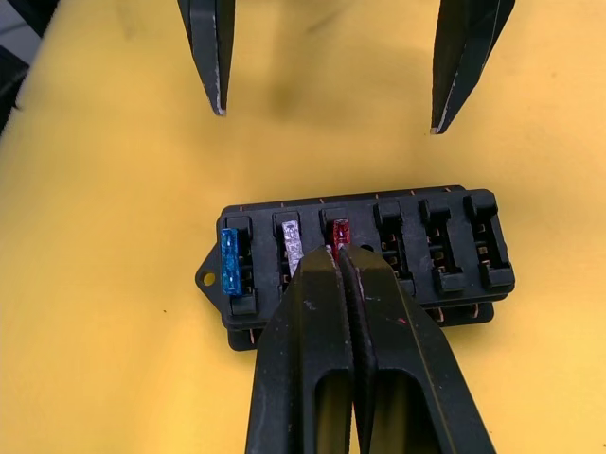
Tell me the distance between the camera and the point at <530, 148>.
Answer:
155 millimeters.
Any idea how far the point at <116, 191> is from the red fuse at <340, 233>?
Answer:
90 millimeters.
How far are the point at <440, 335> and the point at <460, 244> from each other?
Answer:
57 millimeters.
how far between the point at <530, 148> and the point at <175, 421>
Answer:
173 millimeters.
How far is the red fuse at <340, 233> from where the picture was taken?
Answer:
115 millimeters.
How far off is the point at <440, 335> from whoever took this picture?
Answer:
66 millimeters.
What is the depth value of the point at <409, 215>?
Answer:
119 millimeters.
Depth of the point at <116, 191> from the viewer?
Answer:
144 millimeters.
